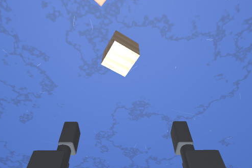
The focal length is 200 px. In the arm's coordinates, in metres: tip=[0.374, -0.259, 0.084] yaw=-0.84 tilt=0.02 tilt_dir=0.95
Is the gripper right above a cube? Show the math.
Cube: pixel (120, 53)
Spot straight below the gripper: (125, 64)
Offset right in the picture ≈ -0.004 m
Offset up in the picture ≈ 0.012 m
Picture right, in the arm's axes = (cos(yaw), sin(yaw)) = (cos(-0.84), sin(-0.84)) = (0.667, -0.745)
Picture up, in the arm's axes = (-sin(yaw), cos(yaw)) = (0.745, 0.667)
Move = offset right × picture right + offset up × picture up = -0.004 × (0.667, -0.745) + 0.012 × (0.745, 0.667) = (0.006, 0.011) m
Goal = tip + move = (0.374, -0.259) + (0.006, 0.011) = (0.380, -0.248) m
Length of the move = √(0.006² + 0.011²) = 0.013 m
Lined up (within 0.02 m)? 0.013 < 0.02, so yes
